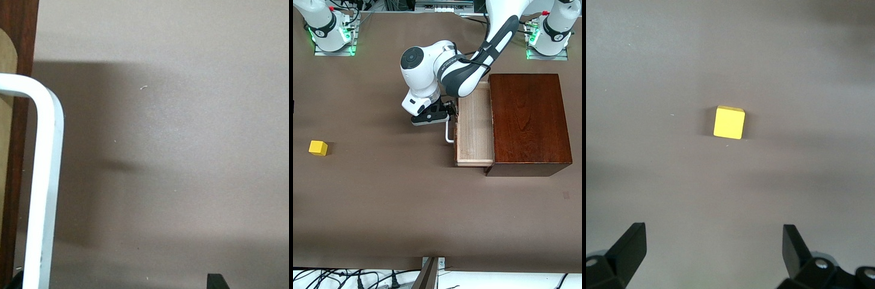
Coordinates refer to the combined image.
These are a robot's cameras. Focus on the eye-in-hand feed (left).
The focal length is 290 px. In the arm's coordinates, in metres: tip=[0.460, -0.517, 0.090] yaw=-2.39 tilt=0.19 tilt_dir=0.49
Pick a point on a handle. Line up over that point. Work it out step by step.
Handle: pixel (44, 212)
Spot straight below the gripper: (149, 235)
Gap right in the picture ≈ -0.021 m
Gap up in the picture ≈ 0.047 m
Picture right, in the arm's axes = (cos(yaw), sin(yaw)) = (cos(-2.39), sin(-2.39)) = (-0.731, -0.683)
Picture up, in the arm's axes = (-sin(yaw), cos(yaw)) = (0.683, -0.731)
Move = gap right × picture right + gap up × picture up = -0.021 × (-0.731, -0.683) + 0.047 × (0.683, -0.731) = (0.047, -0.020) m
Goal = tip + move = (0.460, -0.517) + (0.047, -0.020) = (0.507, -0.537) m
Length of the move = √(0.047² + (-0.020)²) = 0.051 m
Lined up already (within 0.02 m)? 0.051 ≥ 0.02, so no
